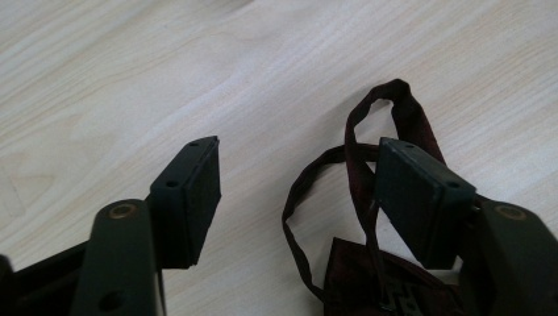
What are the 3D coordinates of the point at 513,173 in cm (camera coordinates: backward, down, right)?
(-13.3, 0.7, 11.0)

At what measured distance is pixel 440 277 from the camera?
0.12m

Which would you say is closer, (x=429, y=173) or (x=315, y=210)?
(x=429, y=173)

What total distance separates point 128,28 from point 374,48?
0.13 metres

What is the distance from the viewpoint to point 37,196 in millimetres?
154

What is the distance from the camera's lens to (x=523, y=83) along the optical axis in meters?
0.14

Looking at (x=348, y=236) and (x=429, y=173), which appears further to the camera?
(x=348, y=236)

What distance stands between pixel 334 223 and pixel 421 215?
0.07 meters

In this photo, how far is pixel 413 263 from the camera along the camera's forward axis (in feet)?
0.42

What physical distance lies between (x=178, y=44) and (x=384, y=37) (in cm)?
10.8

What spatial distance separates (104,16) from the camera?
0.16 m

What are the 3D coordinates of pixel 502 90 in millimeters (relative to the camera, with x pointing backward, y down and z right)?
(-136, -33, 107)

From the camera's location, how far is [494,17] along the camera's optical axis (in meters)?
0.14

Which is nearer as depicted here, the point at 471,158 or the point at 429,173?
the point at 429,173

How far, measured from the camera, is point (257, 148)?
14.5 centimetres

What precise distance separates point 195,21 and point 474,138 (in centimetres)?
15.4

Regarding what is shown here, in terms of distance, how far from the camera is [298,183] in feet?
0.45

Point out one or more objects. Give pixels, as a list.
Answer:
- dark red strap [358,178]
